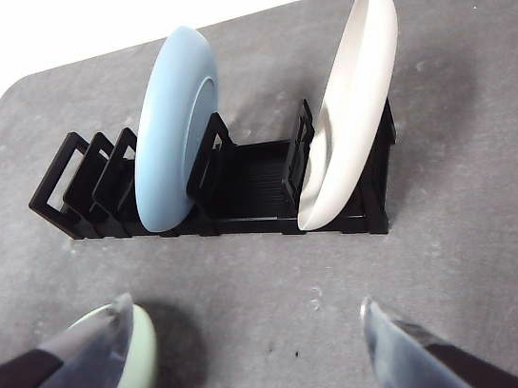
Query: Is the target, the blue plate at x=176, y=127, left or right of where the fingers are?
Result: left
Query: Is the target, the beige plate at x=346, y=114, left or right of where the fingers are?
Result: right
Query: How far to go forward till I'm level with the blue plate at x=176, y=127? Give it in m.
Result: 0.229 meters
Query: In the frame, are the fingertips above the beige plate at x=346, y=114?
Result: no
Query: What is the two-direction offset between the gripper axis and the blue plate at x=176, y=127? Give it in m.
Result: 0.057 meters to the left; 0.023 meters up
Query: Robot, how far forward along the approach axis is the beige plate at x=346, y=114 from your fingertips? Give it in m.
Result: 0.157 meters
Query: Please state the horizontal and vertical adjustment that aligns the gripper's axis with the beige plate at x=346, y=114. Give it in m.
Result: 0.060 meters to the right; 0.041 meters up
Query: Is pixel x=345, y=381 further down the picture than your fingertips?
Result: yes
